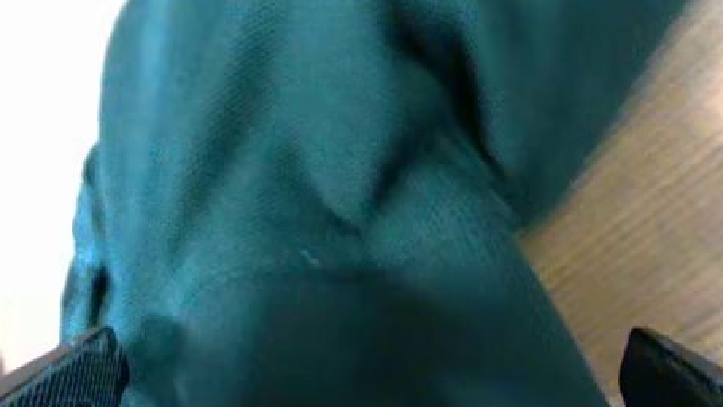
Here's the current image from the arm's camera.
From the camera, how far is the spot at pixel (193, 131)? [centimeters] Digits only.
10

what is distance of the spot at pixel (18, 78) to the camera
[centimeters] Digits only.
36

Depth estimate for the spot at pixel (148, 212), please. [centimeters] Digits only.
11

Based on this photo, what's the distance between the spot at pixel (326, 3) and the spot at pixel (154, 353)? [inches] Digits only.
3

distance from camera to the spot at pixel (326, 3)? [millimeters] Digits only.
100

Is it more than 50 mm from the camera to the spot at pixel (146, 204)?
yes

